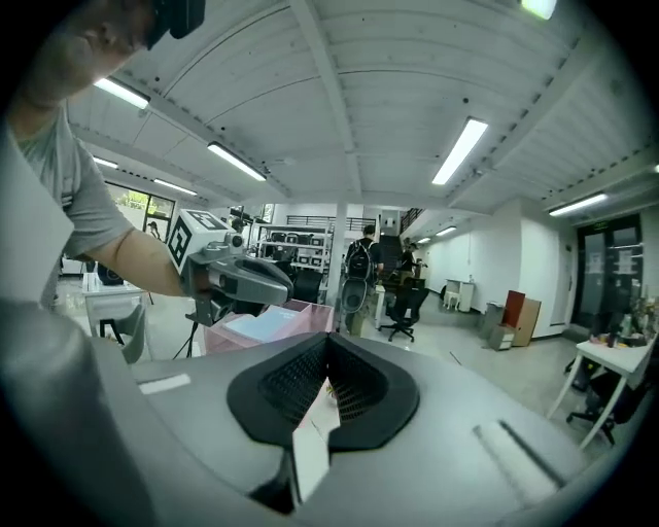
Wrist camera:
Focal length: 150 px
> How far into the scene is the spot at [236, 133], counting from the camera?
1.82 meters.
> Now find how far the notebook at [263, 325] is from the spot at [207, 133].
2.87 meters.
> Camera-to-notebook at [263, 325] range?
0.46 meters.
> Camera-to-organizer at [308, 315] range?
0.57 meters.
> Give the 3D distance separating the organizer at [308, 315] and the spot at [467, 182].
3.19 meters.
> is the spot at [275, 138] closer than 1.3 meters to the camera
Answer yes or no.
No.
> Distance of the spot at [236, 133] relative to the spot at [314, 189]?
2.32 meters.
